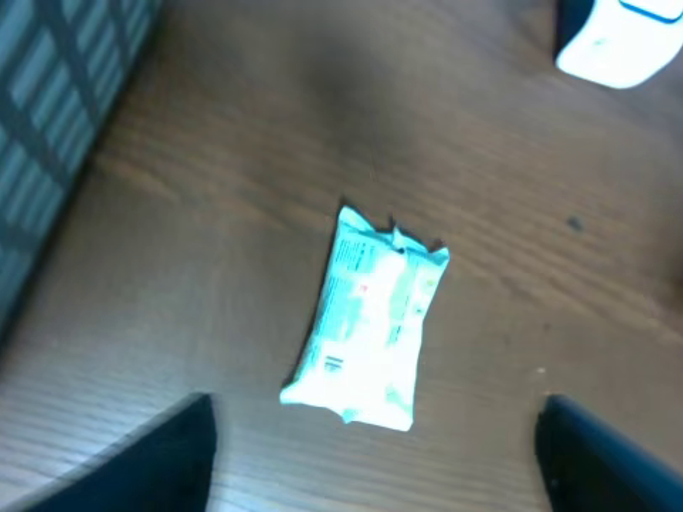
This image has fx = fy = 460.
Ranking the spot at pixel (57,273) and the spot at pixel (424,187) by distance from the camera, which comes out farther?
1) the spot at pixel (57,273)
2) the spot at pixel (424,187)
2) the spot at pixel (424,187)
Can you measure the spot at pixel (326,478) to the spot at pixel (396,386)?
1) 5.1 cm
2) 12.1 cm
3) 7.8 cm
3) 7.8 cm
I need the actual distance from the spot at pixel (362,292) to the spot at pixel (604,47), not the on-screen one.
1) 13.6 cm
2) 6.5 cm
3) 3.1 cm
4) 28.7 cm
4) 28.7 cm
